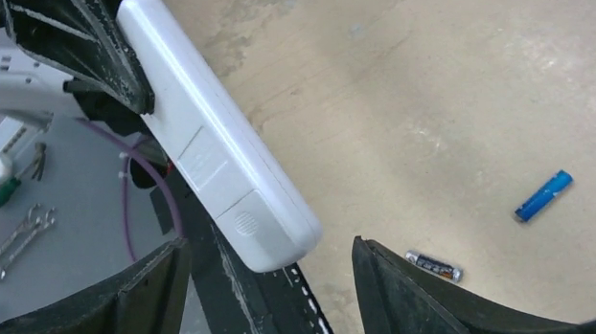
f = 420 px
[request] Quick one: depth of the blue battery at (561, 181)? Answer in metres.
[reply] 0.282 m
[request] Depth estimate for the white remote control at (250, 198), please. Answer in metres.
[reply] 0.173 m
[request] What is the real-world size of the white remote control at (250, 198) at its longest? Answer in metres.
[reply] 0.130 m
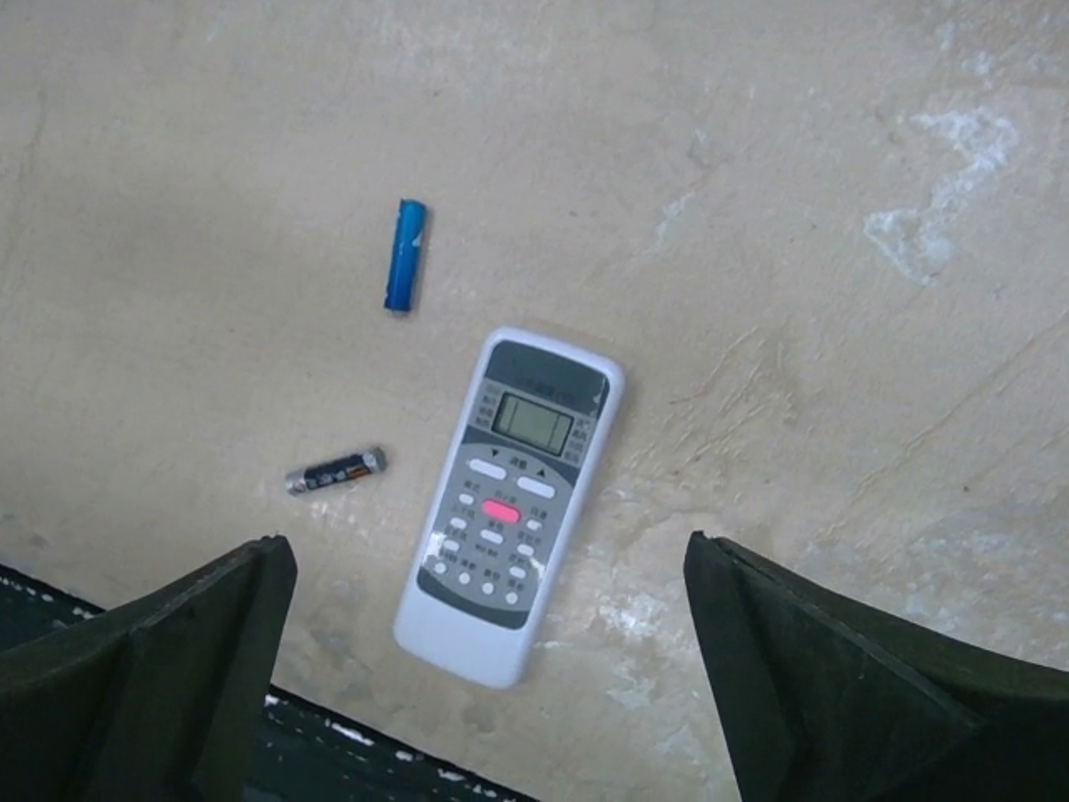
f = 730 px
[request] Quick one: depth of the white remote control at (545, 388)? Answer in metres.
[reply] 0.262 m
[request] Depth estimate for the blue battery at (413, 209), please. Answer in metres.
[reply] 0.277 m
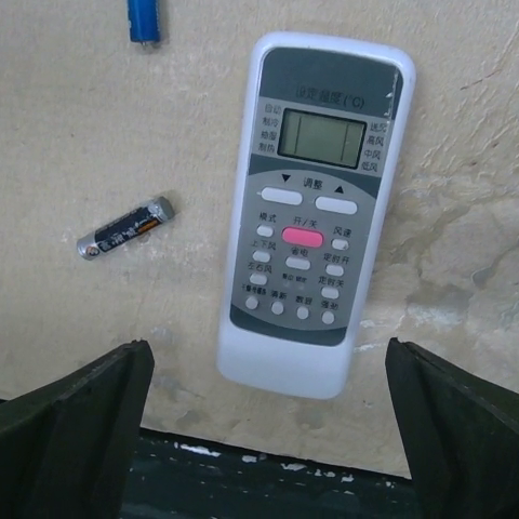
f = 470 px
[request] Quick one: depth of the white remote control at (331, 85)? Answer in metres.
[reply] 0.150 m
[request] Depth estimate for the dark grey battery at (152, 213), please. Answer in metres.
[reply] 0.181 m
